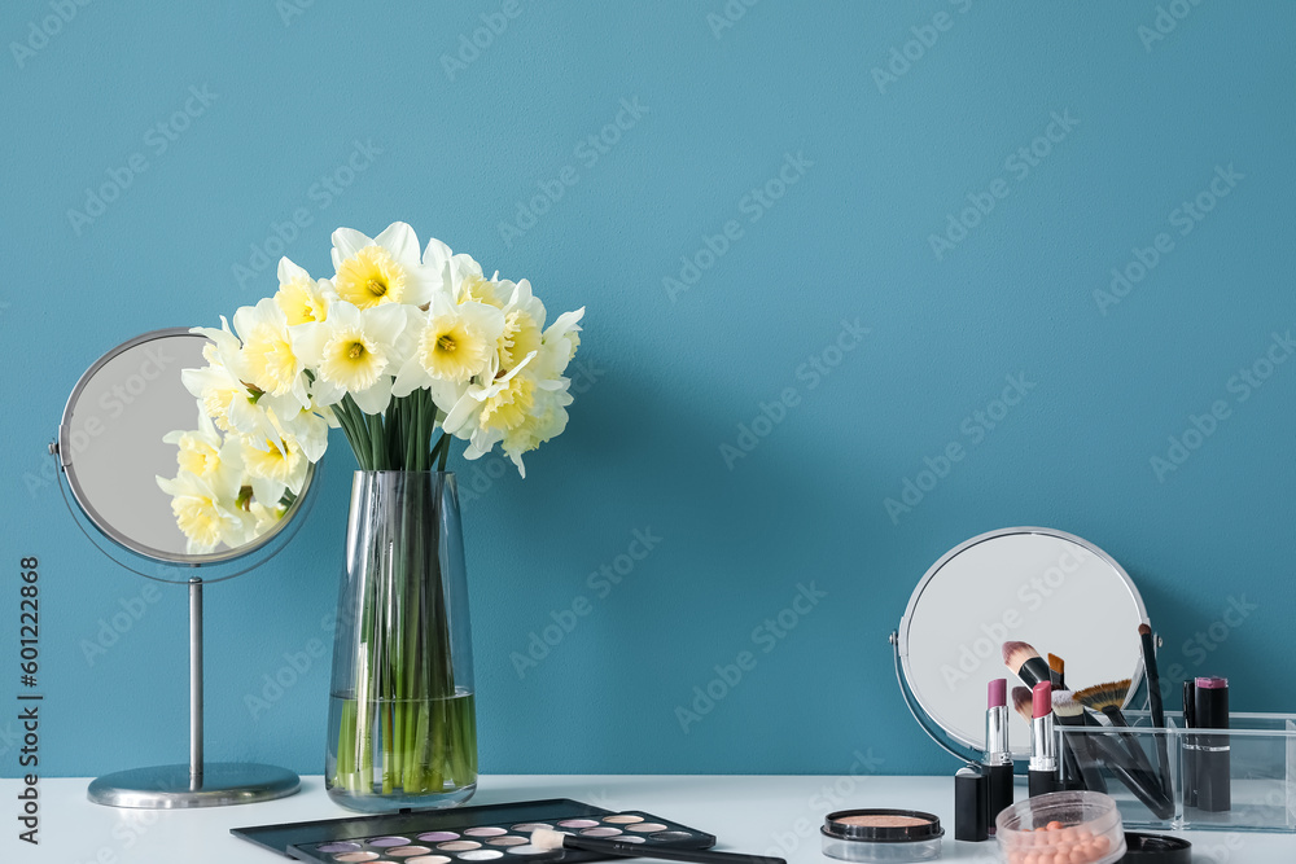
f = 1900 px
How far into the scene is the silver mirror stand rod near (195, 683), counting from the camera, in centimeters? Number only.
134.0
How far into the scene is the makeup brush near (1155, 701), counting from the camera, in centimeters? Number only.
122.9
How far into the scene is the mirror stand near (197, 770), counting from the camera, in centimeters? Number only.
131.5
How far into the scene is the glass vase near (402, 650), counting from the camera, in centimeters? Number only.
125.1
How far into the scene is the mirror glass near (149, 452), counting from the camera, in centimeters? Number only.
134.4
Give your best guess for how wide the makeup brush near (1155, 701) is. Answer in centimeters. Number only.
0.8
